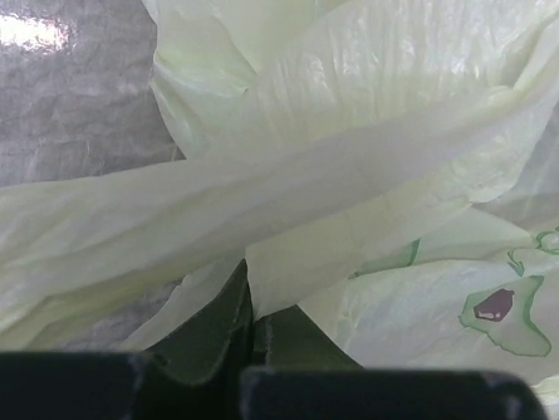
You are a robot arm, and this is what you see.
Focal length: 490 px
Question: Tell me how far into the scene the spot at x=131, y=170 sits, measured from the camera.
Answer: approx. 18.3 centimetres

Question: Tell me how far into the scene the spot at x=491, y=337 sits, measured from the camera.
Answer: approx. 21.4 centimetres

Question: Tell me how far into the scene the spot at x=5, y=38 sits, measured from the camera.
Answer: approx. 16.6 centimetres

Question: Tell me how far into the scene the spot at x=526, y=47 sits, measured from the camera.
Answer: approx. 15.1 centimetres

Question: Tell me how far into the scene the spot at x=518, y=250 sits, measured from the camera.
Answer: approx. 22.1 centimetres

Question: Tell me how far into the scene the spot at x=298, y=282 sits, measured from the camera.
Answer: approx. 12.7 centimetres

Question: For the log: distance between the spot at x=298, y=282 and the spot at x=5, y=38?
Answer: approx. 13.0 centimetres

